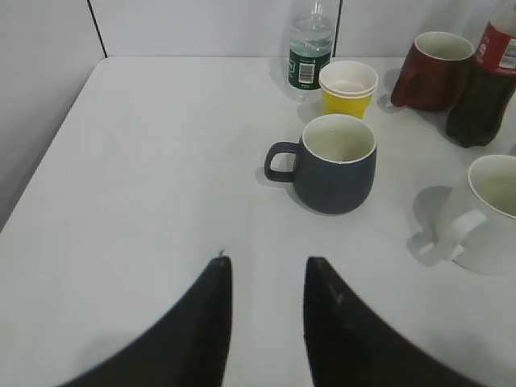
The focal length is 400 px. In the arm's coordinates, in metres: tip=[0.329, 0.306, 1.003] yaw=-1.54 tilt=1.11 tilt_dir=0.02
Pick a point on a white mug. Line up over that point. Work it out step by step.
White mug: at (481, 215)
Where the gripper would land: below the picture
Error right in the picture ~ 0.190 m
Error up in the picture ~ 0.154 m
Picture right, in the arm's axes = (cos(yaw), sin(yaw)) = (cos(-1.54), sin(-1.54)) = (0.031, -1.000)
Picture up, in the arm's axes = (-sin(yaw), cos(yaw)) = (1.000, 0.031)
Move = error right * picture right + error up * picture up = 0.190 * (0.031, -1.000) + 0.154 * (1.000, 0.031) = (0.160, -0.185) m
New position = tip + move = (0.329, 0.306) + (0.160, -0.185) = (0.489, 0.121) m
Distance to move = sqrt(0.160**2 + (-0.185)**2) = 0.245 m
Lined up to begin with (within 0.02 m)? 0.245 >= 0.02, so no
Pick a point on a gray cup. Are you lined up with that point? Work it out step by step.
Gray cup: at (333, 164)
Where the gripper would land: below the picture
Error right in the picture ~ 0.073 m
Error up in the picture ~ 0.221 m
Picture right, in the arm's axes = (cos(yaw), sin(yaw)) = (cos(-1.54), sin(-1.54)) = (0.031, -1.000)
Picture up, in the arm's axes = (-sin(yaw), cos(yaw)) = (1.000, 0.031)
Move = error right * picture right + error up * picture up = 0.073 * (0.031, -1.000) + 0.221 * (1.000, 0.031) = (0.223, -0.066) m
New position = tip + move = (0.329, 0.306) + (0.223, -0.066) = (0.552, 0.240) m
Distance to move = sqrt(0.223**2 + (-0.066)**2) = 0.233 m
Lined up (within 0.02 m)? 0.233 >= 0.02, so no
